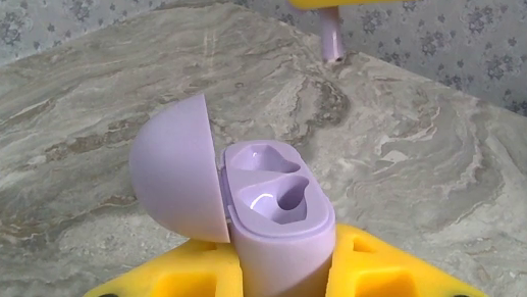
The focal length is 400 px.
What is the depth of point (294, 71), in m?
0.626
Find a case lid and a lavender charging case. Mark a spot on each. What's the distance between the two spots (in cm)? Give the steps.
Case lid: pixel (173, 171), depth ≈ 6.9 cm
Lavender charging case: pixel (264, 204), depth ≈ 8.4 cm
Gap across the image ≈ 1.8 cm
Depth gap = 8.4 − 6.9 = 1.5 cm
Total distance = √(gap across the image² + depth gap²) = √(1.8² + 1.5²) = 2.3 cm
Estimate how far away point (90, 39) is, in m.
0.627
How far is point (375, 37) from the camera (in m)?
0.757
